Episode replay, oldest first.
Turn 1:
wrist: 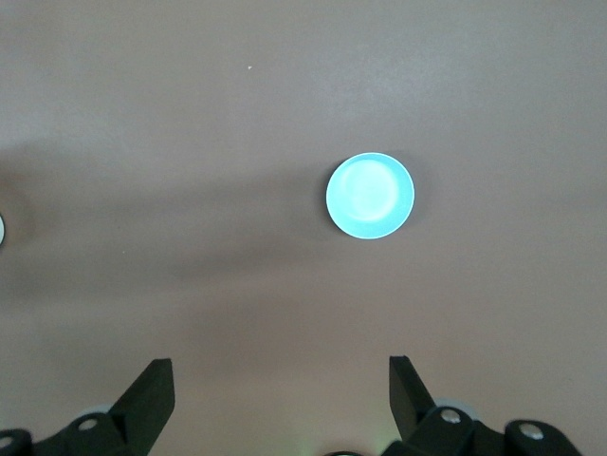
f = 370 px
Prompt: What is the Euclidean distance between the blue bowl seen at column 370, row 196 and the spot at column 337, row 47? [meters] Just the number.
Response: 0.206

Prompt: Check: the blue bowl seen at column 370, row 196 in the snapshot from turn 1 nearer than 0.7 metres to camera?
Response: Yes.

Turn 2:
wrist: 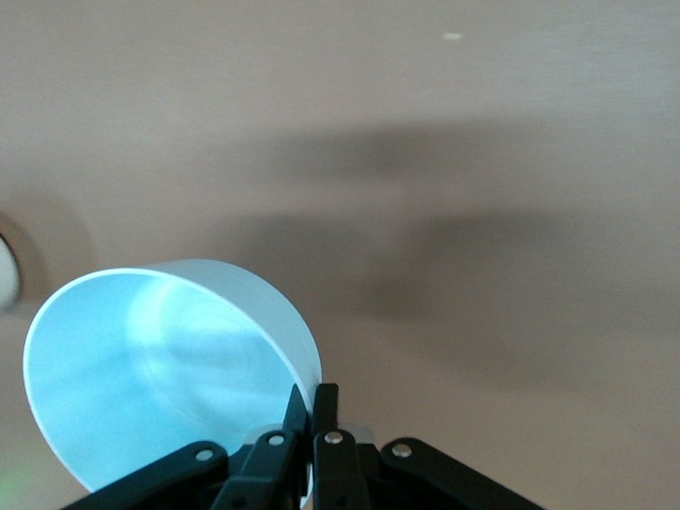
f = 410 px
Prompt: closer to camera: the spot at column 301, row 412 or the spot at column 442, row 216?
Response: spot at column 301, row 412

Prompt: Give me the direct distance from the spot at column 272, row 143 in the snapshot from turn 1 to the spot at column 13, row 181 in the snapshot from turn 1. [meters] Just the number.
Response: 0.408

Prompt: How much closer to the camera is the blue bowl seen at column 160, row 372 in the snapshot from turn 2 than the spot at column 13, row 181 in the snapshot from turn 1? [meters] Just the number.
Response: 0.372

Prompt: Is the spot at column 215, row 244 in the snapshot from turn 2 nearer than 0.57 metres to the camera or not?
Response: Yes.

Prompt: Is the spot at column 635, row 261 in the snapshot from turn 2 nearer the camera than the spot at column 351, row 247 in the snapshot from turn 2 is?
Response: Yes.

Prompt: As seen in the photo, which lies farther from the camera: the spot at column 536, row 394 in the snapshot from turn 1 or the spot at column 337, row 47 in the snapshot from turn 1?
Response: spot at column 536, row 394 in the snapshot from turn 1

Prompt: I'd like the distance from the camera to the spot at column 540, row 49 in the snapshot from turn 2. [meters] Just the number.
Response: 0.210

